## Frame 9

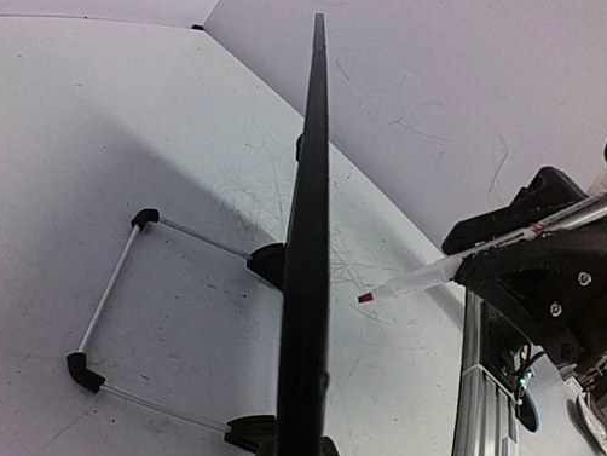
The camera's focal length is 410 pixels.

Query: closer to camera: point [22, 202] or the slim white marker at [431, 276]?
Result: slim white marker at [431, 276]
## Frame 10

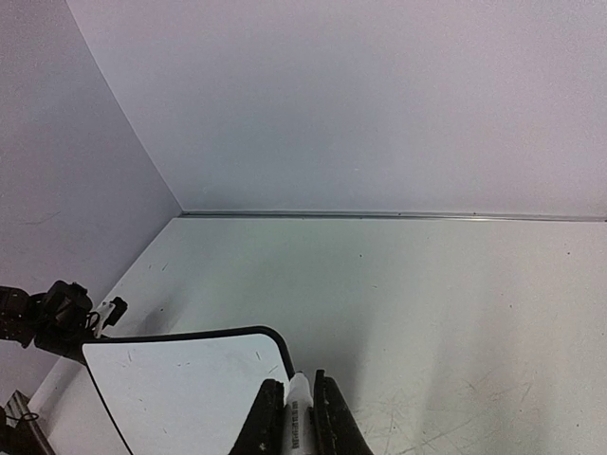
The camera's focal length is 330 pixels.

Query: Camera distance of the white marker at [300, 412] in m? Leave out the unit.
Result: 0.078
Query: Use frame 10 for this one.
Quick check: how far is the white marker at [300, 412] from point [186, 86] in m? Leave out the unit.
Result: 0.733
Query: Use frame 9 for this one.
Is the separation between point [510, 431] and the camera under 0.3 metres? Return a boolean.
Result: False
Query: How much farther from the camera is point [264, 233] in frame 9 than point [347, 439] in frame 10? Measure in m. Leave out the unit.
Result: 0.349
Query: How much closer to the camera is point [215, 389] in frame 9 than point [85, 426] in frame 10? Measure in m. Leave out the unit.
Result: 0.204
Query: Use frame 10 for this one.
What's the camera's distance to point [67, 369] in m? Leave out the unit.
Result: 0.594
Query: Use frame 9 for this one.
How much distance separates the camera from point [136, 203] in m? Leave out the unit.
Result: 0.322
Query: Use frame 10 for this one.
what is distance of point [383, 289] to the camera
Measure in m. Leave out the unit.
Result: 0.498
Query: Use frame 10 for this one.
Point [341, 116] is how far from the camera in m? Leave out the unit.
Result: 0.560
